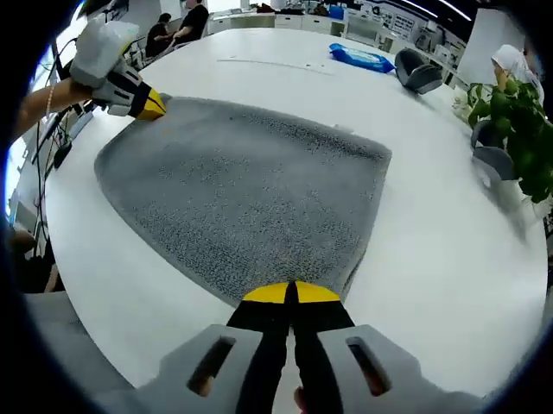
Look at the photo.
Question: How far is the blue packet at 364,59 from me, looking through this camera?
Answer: 33.4 centimeters

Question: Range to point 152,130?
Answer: 18.5 centimeters

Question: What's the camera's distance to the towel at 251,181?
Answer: 15.0 centimeters

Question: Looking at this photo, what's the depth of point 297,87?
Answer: 25.4 centimeters

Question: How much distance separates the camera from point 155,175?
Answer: 15.2 centimeters

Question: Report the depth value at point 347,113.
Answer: 22.5 centimeters

